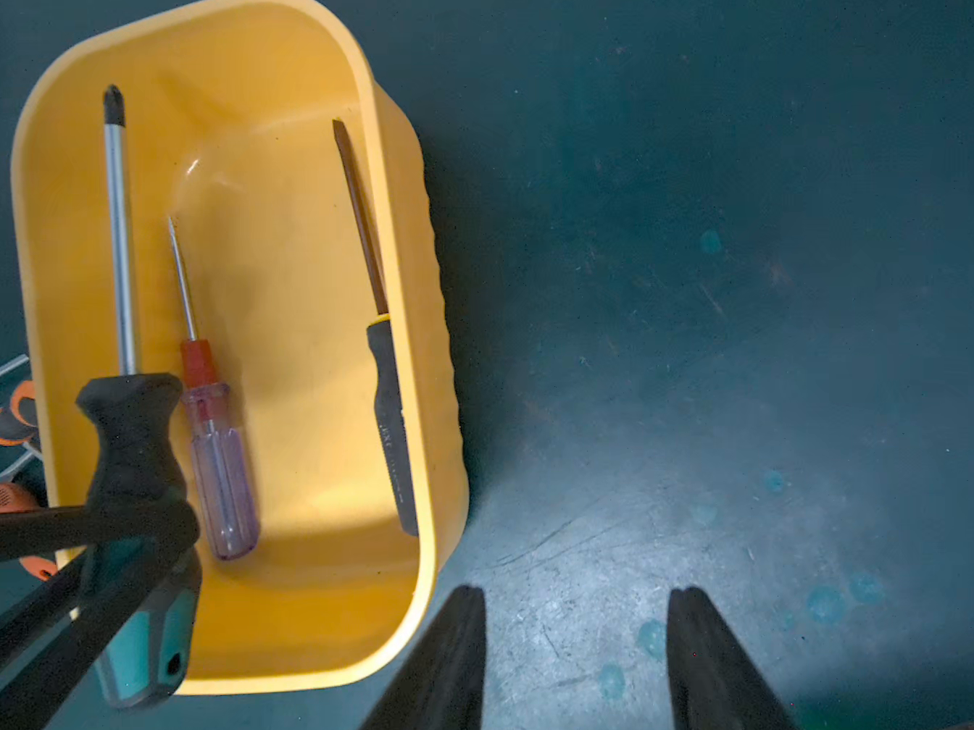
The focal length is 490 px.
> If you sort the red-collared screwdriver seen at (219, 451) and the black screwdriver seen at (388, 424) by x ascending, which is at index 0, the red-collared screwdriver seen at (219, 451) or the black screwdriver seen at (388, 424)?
the red-collared screwdriver
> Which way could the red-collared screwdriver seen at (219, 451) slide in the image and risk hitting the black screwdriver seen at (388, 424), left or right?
right
